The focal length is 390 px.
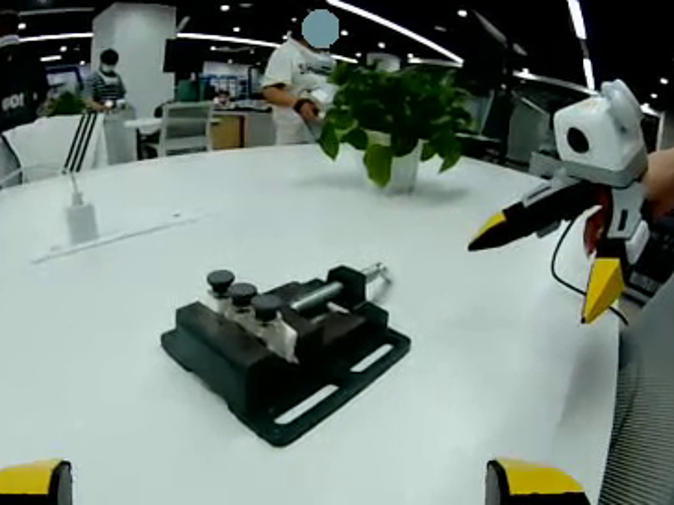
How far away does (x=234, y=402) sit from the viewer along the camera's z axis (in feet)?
0.71

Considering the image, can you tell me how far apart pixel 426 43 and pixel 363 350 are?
591.4 centimetres

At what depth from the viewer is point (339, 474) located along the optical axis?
7.56 inches

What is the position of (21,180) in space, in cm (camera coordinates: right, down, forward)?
(-87.6, -24.1, 84.0)

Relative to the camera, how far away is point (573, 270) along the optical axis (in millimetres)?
562

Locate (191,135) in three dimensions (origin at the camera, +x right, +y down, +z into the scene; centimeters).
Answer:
(-119.7, -102.7, 309.3)

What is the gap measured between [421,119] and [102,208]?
64.2 centimetres

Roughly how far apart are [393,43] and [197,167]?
527.9cm

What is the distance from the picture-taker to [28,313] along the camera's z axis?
287 millimetres

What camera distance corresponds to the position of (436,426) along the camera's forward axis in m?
0.24

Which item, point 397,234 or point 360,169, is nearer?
point 397,234

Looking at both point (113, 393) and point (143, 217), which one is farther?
point (143, 217)

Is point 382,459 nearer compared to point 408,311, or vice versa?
point 382,459

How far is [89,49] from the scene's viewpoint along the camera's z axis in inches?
168.11

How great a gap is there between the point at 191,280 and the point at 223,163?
0.78m

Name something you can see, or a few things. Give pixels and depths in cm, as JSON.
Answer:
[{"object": "stoppers", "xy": [243, 295], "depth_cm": 24.2}, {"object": "vise", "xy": [286, 346], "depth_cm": 23.3}]

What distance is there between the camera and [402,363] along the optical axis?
0.980 feet

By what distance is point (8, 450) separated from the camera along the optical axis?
14.8 cm
